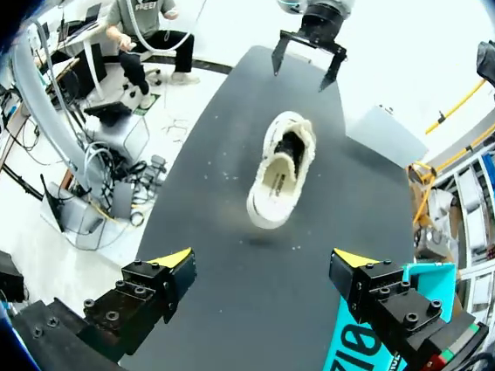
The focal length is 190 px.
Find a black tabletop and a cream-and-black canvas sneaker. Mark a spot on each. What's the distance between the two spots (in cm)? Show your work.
Black tabletop: pixel (203, 227), depth ~ 28.9 cm
Cream-and-black canvas sneaker: pixel (281, 168), depth ~ 32.3 cm
Offset in the image plane ~ 16.3 cm
Depth offset = 32.3 - 28.9 = 3.4 cm
Total distance = sqrt(offset in the image plane**2 + depth offset**2) = sqrt(16.3**2 + 3.4**2) = 16.7 cm
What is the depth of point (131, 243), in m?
0.74
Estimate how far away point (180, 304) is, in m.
0.23
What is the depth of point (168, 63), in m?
1.45
